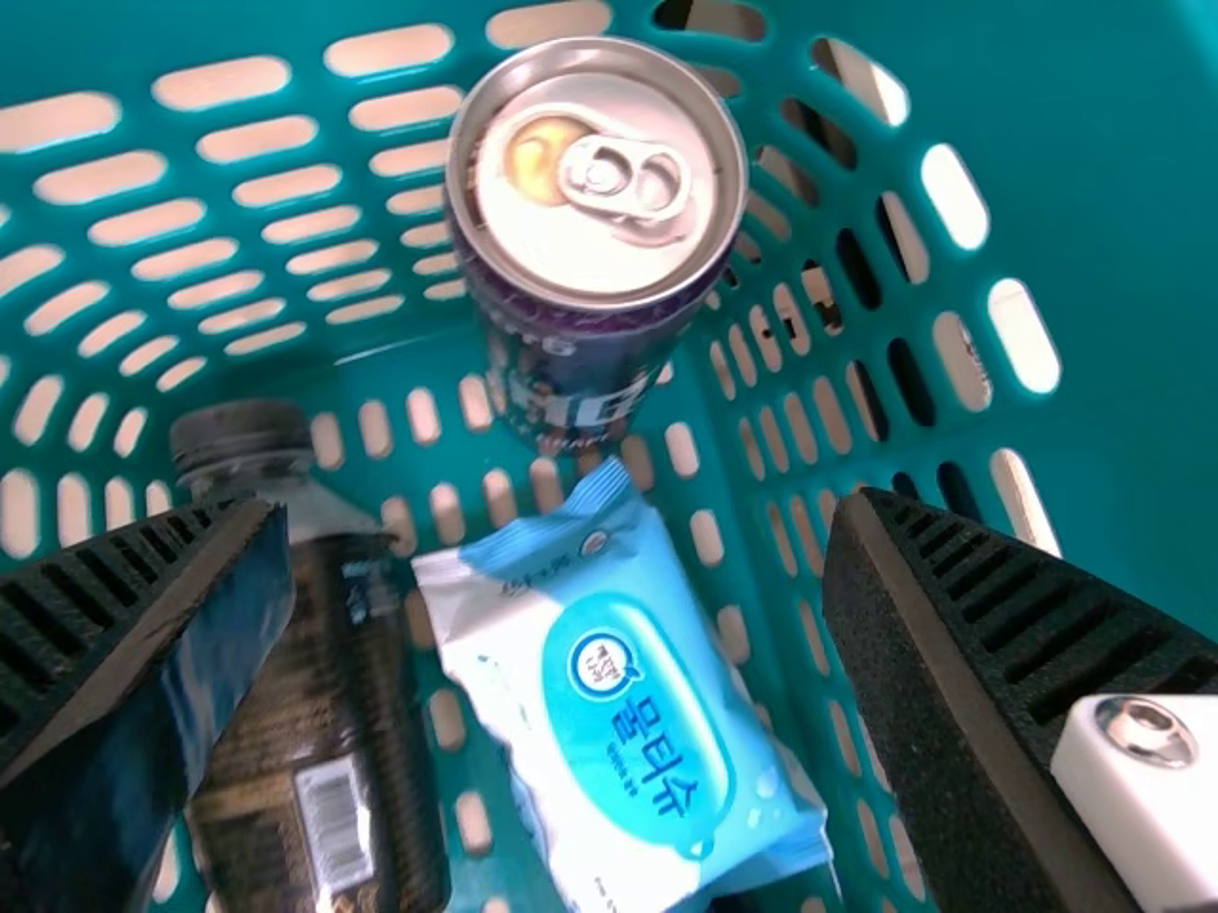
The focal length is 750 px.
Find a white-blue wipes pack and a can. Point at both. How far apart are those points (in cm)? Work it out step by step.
White-blue wipes pack: pixel (657, 797), depth ~ 21.7 cm
Can: pixel (598, 170), depth ~ 13.8 cm
Difference in the image plane ~ 15.6 cm
Depth difference = 21.7 - 13.8 = 7.9 cm
Distance = sqrt(difference in the image plane**2 + depth difference**2) = sqrt(15.6**2 + 7.9**2) = 17.5 cm
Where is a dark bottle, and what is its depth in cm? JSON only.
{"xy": [314, 809], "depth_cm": 19.7}
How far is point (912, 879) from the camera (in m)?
0.224
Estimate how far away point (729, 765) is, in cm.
22.1
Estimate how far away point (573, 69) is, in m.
0.140
